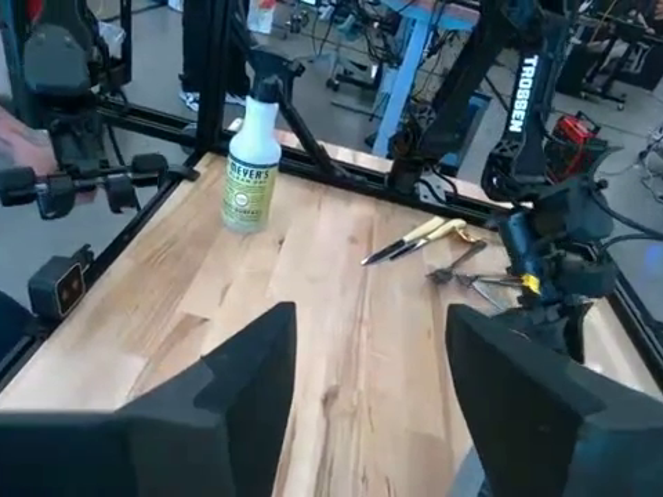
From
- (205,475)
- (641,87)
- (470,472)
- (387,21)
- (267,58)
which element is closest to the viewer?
(205,475)

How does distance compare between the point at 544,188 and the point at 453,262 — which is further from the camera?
the point at 453,262

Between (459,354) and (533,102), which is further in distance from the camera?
(533,102)

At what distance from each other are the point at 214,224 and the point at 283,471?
36.2 centimetres

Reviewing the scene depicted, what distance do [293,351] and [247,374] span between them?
30 millimetres

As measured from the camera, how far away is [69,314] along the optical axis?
45.7 cm

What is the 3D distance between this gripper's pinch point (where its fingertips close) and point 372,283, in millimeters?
514

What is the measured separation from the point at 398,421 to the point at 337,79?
11.571 feet

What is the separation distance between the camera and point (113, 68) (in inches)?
87.83

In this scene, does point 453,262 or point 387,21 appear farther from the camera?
point 387,21

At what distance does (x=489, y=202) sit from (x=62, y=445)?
940 millimetres

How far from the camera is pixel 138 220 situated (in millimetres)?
605

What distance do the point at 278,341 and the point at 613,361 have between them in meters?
0.680

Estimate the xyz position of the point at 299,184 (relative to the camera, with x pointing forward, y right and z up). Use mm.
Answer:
(789, -57, 113)

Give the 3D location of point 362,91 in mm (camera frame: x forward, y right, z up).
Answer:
(3701, 257, 1300)

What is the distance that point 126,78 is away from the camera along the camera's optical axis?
7.547 feet

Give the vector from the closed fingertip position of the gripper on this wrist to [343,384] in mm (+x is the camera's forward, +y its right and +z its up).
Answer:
(363, 2, -126)

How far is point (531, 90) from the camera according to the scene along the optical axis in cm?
55.4

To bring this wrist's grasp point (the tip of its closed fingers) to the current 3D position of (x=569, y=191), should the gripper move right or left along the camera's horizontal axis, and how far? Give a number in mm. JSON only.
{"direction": "right", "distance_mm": 257}

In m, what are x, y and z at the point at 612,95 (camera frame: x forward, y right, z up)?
(5.095, 3.233, 1.754)

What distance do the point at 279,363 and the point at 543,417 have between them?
0.045m

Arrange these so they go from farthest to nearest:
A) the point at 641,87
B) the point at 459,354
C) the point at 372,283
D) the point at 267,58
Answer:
the point at 641,87 → the point at 372,283 → the point at 267,58 → the point at 459,354

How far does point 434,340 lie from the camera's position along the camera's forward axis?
560mm

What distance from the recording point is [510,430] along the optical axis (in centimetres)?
7.7

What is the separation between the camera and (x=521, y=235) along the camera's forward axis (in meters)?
0.559

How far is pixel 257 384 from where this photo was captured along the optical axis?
6.9 centimetres

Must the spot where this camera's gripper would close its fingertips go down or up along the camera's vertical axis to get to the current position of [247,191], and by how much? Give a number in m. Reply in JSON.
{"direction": "up", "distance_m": 0.094}
